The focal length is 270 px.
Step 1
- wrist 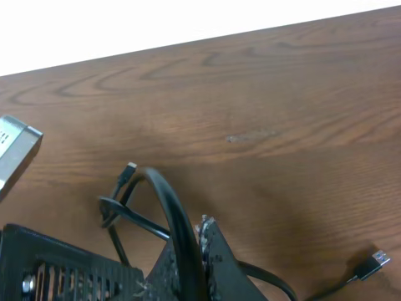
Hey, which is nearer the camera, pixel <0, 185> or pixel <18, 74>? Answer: In the depth comparison of pixel <0, 185> and pixel <18, 74>, the closer one is pixel <0, 185>.
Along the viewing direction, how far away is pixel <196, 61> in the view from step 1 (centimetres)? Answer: By my estimate, pixel <196, 61> in the view from step 1 is 59.0 centimeters from the camera.
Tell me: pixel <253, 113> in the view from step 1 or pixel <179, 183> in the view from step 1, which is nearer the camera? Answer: When pixel <253, 113> in the view from step 1 and pixel <179, 183> in the view from step 1 are compared by distance to the camera, the closer is pixel <179, 183> in the view from step 1.
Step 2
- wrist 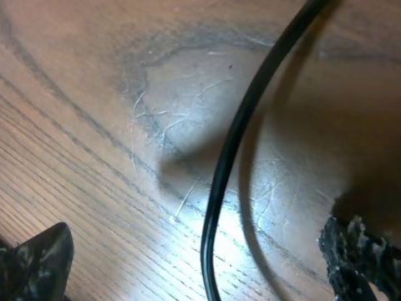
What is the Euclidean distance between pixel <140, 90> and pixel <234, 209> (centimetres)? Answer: Between pixel <140, 90> and pixel <234, 209>, the distance is 6.3 centimeters.
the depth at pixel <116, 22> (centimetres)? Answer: In this image, the depth of pixel <116, 22> is roughly 11.0 centimeters.
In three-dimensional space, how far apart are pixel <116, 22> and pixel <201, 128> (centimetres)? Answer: Pixel <201, 128> lies at a distance from pixel <116, 22> of about 5.6 centimeters.
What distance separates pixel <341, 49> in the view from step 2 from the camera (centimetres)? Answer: The depth at pixel <341, 49> in the view from step 2 is 8.3 centimeters.
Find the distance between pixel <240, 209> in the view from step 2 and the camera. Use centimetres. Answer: Pixel <240, 209> in the view from step 2 lies at roughly 11.1 centimeters from the camera.
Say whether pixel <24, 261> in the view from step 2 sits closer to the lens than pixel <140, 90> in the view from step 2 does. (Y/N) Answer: Y
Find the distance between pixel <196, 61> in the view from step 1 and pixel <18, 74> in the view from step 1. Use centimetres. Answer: The distance separating pixel <196, 61> in the view from step 1 and pixel <18, 74> in the view from step 1 is roughly 44.5 centimeters.
